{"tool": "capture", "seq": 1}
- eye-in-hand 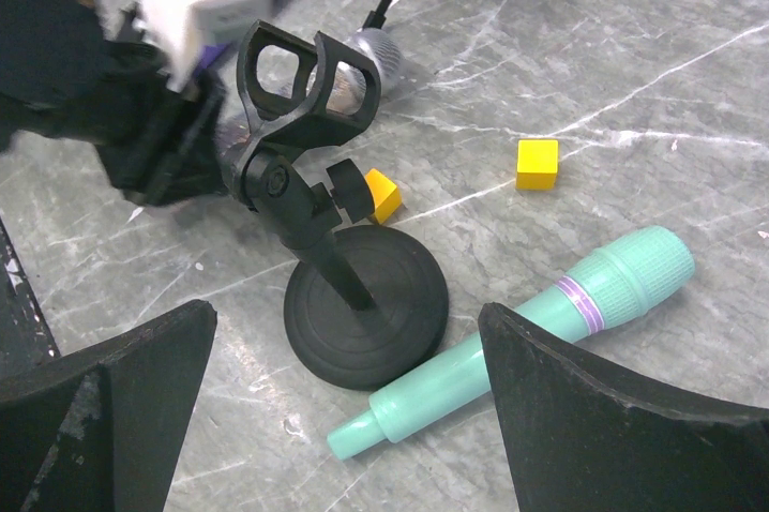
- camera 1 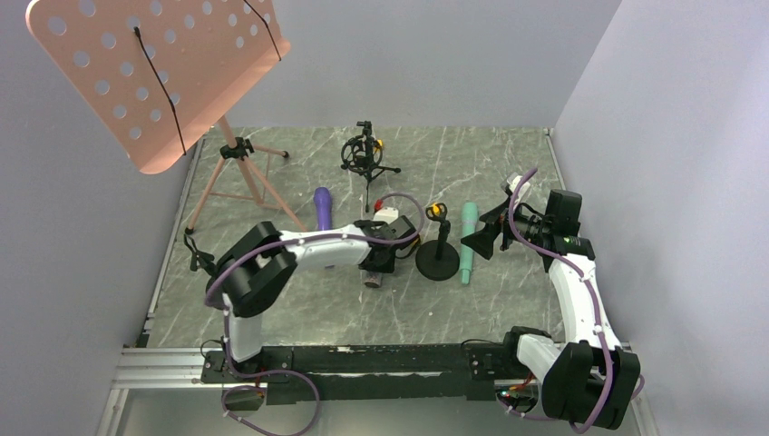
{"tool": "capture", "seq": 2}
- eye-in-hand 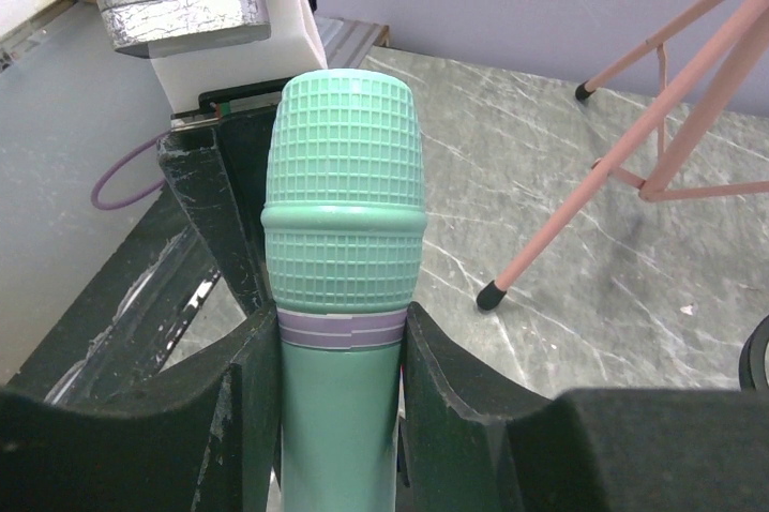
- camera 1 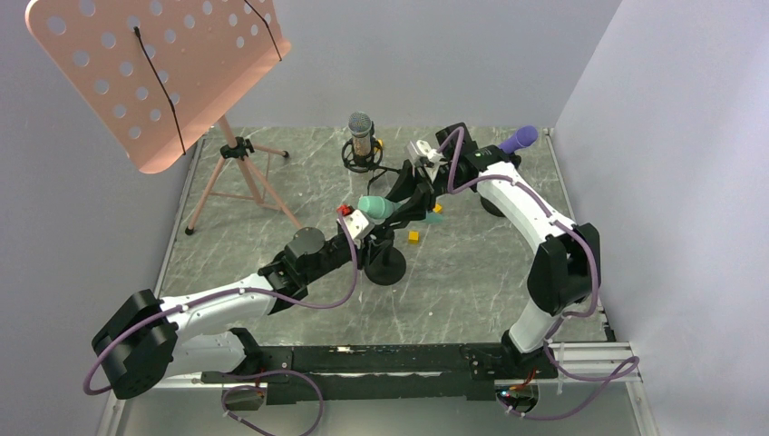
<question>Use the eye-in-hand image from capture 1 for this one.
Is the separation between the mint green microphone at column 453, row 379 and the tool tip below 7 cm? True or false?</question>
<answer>False.</answer>
